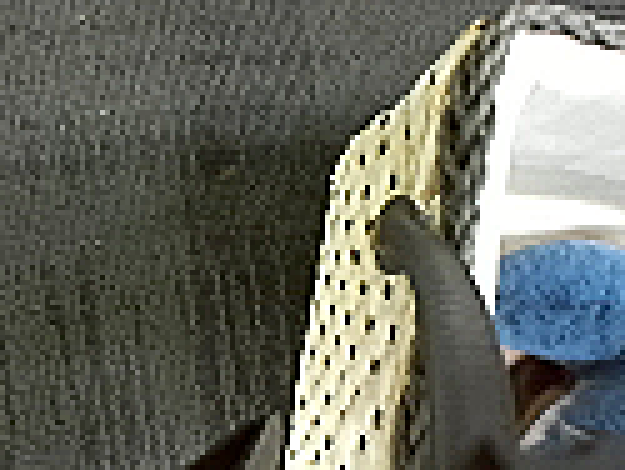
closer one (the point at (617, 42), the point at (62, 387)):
point at (617, 42)
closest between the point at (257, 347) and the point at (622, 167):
point at (622, 167)
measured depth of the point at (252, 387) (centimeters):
29
